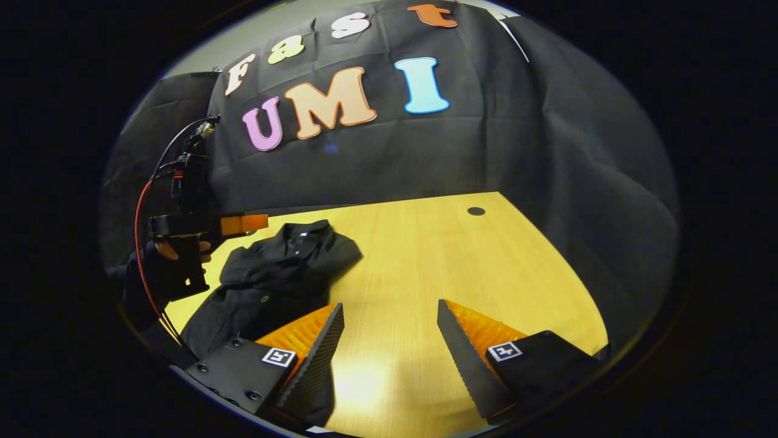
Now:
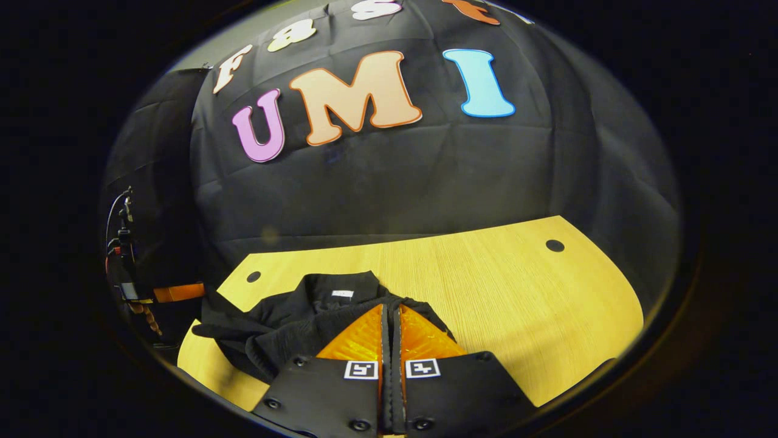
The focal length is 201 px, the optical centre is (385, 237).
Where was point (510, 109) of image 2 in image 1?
[444, 105]
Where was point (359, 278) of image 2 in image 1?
[319, 225]
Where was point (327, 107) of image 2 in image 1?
[310, 111]
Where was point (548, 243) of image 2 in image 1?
[470, 209]
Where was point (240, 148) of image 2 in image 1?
[248, 140]
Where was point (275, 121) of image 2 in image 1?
[275, 121]
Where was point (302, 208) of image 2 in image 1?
[294, 184]
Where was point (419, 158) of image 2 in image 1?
[373, 146]
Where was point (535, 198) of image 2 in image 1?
[472, 175]
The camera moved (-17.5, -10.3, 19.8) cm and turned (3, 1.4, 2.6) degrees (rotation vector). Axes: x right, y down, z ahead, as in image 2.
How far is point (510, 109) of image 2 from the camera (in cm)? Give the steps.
In image 1: (444, 105)
Lens distortion: too large to triangulate
Depth by eye ~ 37.3 cm
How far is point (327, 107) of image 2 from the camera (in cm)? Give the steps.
In image 1: (310, 111)
Lens distortion: too large to triangulate
Depth by eye ~ 46.8 cm
